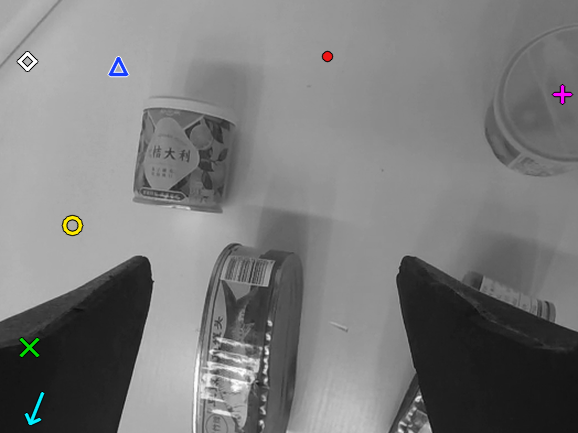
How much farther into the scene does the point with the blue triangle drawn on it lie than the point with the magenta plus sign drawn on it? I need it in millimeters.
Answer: The point with the blue triangle drawn on it is more remote from the camera than the point with the magenta plus sign drawn on it by 165 mm.
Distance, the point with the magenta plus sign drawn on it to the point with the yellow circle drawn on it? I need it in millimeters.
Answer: The direct distance between the point with the magenta plus sign drawn on it and the point with the yellow circle drawn on it works out to 378 mm.
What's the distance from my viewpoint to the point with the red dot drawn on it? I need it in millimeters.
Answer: The estimated depth of the point with the red dot drawn on it from the camera is 317 mm.
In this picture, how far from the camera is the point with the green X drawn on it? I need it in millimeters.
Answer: The distance between the camera and the point with the green X drawn on it comes out to 76 mm.
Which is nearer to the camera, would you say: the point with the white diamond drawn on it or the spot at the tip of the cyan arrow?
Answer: The nearer to the camera, of the point with the white diamond drawn on it and the spot at the tip of the cyan arrow, is the spot at the tip of the cyan arrow.
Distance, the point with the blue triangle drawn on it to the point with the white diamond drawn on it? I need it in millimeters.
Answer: distance from the point with the blue triangle drawn on it to the point with the white diamond drawn on it is roughly 110 mm
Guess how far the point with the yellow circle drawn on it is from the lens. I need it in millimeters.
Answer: In this image, the depth of the point with the yellow circle drawn on it is roughly 384 mm.
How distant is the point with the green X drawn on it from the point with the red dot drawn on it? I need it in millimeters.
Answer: Going straight from the point with the red dot drawn on it to the point with the green X drawn on it covers 289 mm.
